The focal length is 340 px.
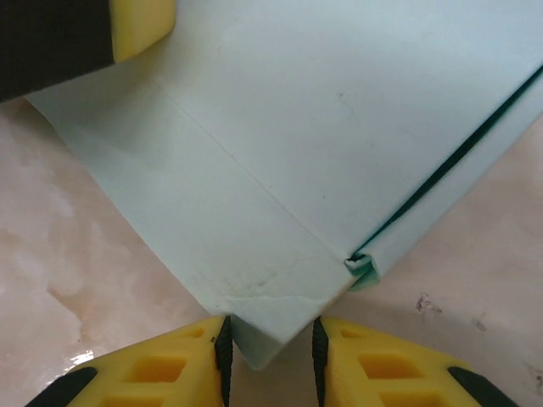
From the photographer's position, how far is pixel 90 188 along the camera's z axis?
0.129 m

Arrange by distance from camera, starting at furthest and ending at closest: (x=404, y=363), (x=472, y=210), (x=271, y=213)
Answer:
(x=472, y=210) → (x=271, y=213) → (x=404, y=363)

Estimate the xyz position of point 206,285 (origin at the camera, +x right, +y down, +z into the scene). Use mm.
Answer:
(-20, 24, 100)

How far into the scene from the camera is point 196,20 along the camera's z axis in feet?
0.324

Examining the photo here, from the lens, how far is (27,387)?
106mm

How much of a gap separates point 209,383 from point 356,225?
0.153 feet

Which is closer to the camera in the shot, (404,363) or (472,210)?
(404,363)

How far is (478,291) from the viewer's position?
0.344ft

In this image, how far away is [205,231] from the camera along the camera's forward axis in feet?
0.324

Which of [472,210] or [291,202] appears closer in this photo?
[291,202]

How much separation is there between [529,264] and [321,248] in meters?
0.075

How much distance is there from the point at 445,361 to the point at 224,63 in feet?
0.298

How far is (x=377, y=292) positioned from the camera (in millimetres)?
107

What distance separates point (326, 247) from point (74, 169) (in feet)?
0.358

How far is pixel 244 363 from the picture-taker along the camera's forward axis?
0.104 m

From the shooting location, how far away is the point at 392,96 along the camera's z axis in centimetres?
8.3

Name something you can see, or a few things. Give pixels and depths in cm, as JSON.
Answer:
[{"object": "box", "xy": [339, 110], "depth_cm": 8.4}]

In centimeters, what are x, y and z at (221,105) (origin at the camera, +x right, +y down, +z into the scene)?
(-1.4, -2.9, 9.4)
